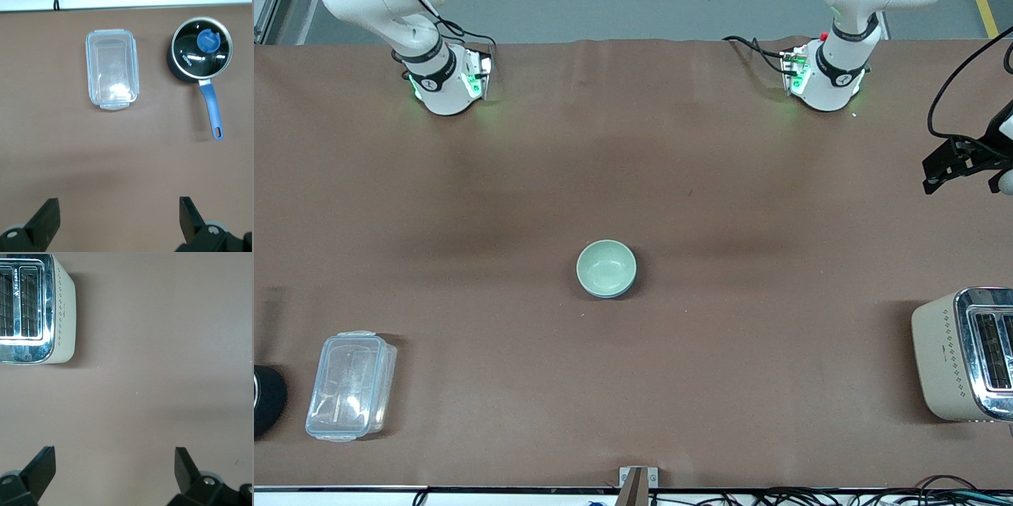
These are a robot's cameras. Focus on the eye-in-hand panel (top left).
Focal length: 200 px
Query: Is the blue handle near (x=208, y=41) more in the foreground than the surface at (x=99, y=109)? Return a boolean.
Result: True
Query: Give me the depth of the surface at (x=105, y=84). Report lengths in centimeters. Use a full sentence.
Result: In this image, the depth of the surface at (x=105, y=84) is roughly 57.3cm.
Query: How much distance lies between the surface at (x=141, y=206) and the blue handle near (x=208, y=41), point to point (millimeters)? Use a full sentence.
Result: From the surface at (x=141, y=206) to the blue handle near (x=208, y=41) it is 524mm.
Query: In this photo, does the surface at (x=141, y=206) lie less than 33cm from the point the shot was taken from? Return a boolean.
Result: False
